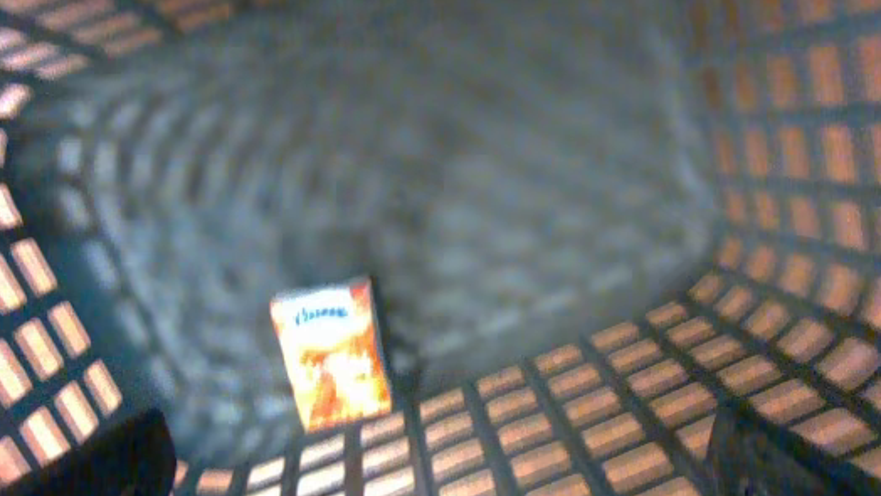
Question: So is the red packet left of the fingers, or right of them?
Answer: left

